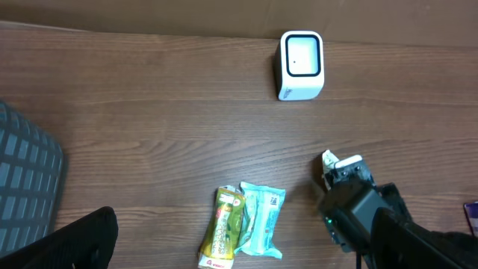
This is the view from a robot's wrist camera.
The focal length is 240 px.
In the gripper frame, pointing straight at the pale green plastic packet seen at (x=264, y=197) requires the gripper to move down.
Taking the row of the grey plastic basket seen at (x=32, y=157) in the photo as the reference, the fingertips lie below it.
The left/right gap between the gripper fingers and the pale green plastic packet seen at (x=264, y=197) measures 5 centimeters right.
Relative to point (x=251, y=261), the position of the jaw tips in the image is higher.
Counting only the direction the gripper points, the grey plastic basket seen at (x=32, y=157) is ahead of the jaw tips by 21 centimeters.
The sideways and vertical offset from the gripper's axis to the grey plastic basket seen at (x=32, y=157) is 29 centimeters left and 10 centimeters down.
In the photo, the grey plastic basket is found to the left of the gripper.
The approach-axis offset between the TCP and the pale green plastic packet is 28 centimeters.
